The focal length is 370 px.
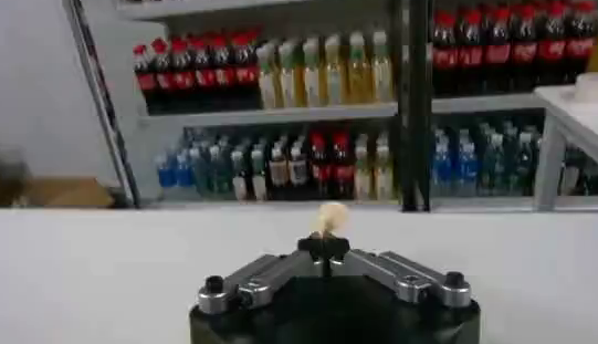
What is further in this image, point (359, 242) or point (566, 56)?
point (566, 56)

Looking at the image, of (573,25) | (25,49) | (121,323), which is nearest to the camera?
(121,323)

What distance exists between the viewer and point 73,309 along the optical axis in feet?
1.12

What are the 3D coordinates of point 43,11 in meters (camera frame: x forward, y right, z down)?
(1.879, -1.293, -0.811)

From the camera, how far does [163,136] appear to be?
1566 millimetres

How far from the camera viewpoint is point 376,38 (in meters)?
1.07

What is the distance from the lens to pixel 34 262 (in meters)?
0.42

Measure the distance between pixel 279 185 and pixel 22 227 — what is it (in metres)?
0.84

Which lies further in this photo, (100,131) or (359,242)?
(100,131)

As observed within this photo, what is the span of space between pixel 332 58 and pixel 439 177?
1.639 ft

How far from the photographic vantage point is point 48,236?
470 millimetres

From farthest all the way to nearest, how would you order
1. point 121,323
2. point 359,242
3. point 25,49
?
point 25,49 → point 359,242 → point 121,323

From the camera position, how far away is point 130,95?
5.312 feet

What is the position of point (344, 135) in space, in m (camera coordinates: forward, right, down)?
(1.210, 0.151, -0.121)

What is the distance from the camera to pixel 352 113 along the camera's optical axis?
112.4 cm

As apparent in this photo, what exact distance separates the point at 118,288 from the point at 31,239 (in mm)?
194

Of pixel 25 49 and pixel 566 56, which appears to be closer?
pixel 566 56

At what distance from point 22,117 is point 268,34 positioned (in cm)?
168.5

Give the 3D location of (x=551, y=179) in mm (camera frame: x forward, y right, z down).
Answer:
(892, 637, 20)

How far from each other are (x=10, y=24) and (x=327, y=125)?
1.82 m

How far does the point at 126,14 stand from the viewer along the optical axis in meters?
1.18

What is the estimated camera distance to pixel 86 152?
216.5 centimetres

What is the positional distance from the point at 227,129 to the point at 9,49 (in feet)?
4.79
